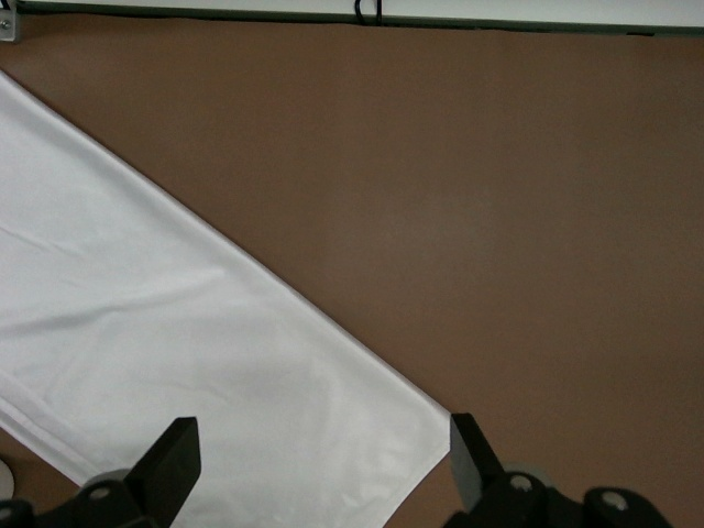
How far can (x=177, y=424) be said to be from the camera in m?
0.14

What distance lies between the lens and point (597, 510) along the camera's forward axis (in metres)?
0.09

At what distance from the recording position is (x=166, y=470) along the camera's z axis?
0.401ft

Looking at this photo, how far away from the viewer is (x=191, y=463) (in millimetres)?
141

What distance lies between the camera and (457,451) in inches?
5.45

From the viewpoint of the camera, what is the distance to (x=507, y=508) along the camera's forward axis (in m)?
0.09

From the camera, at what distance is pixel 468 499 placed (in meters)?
0.12
